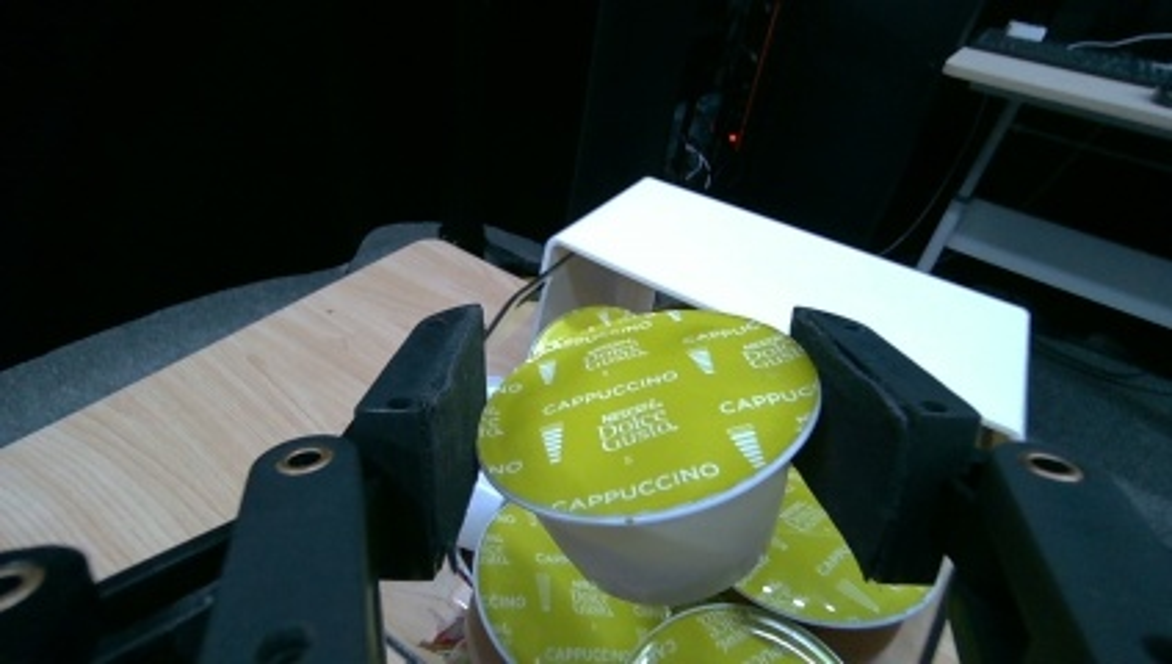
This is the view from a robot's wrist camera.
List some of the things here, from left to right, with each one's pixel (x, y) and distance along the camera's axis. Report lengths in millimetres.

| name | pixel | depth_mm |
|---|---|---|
| white desk | [656, 236] | 198 |
| black keyboard | [1115, 65] | 1161 |
| white desk | [1129, 280] | 1463 |

